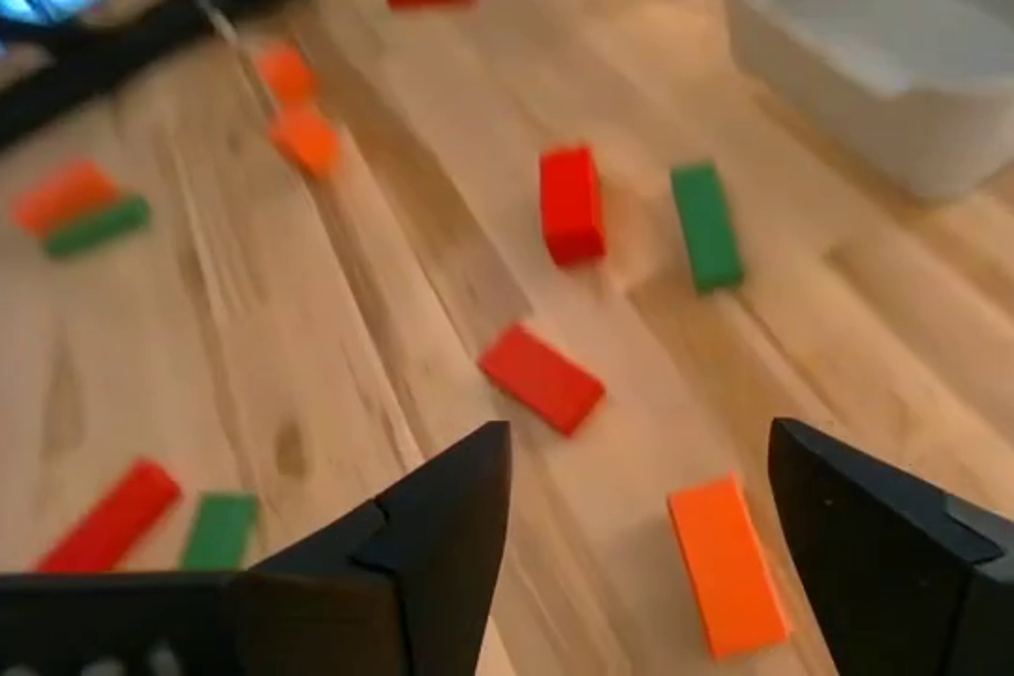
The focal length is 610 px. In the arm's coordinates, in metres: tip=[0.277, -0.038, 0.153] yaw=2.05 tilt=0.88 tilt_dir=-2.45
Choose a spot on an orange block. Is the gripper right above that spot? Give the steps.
Orange block: pixel (710, 515)
Going straight down, the gripper lands at: (712, 559)
Offset right in the image: about 0.001 m
Offset up in the image: about 0.017 m
Image right, in the arm's axes = (cos(yaw), sin(yaw)) = (cos(2.05), sin(2.05)) = (-0.461, 0.887)
Image up, in the arm's axes = (-sin(yaw), cos(yaw)) = (-0.887, -0.461)
Move = offset right * image right + offset up * image up = 0.001 * (-0.461, 0.887) + 0.017 * (-0.887, -0.461) = (-0.016, -0.007) m
Goal = tip + move = (0.277, -0.038) + (-0.016, -0.007) = (0.261, -0.045) m
Length of the move = sqrt((-0.016)^2 + (-0.007)^2) = 0.017 m
Lined up (within 0.02 m)? 0.017 < 0.02, so yes
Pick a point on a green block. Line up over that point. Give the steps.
Green block: pixel (714, 254)
Going straight down, the gripper lands at: (712, 559)
Offset right in the image: about 0.013 m
Offset up in the image: about 0.149 m
Image right, in the arm's axes = (cos(yaw), sin(yaw)) = (cos(2.05), sin(2.05)) = (-0.461, 0.887)
Image up, in the arm's axes = (-sin(yaw), cos(yaw)) = (-0.887, -0.461)
Move = offset right * image right + offset up * image up = 0.013 * (-0.461, 0.887) + 0.149 * (-0.887, -0.461) = (-0.138, -0.057) m
Goal = tip + move = (0.277, -0.038) + (-0.138, -0.057) = (0.139, -0.095) m
Length of the move = sqrt((-0.138)^2 + (-0.057)^2) = 0.149 m
Lined up already (within 0.02 m)? 0.149 >= 0.02, so no
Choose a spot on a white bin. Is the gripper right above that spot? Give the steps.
White bin: pixel (951, 113)
Going straight down, the gripper lands at: (712, 559)
Offset right in the image: about 0.117 m
Offset up in the image: about 0.166 m
Image right, in the arm's axes = (cos(yaw), sin(yaw)) = (cos(2.05), sin(2.05)) = (-0.461, 0.887)
Image up, in the arm's axes = (-sin(yaw), cos(yaw)) = (-0.887, -0.461)
Move = offset right * image right + offset up * image up = 0.117 * (-0.461, 0.887) + 0.166 * (-0.887, -0.461) = (-0.201, 0.027) m
Goal = tip + move = (0.277, -0.038) + (-0.201, 0.027) = (0.076, -0.011) m
Length of the move = sqrt((-0.201)^2 + 0.027^2) = 0.203 m
Lined up (within 0.02 m)? 0.203 >= 0.02, so no
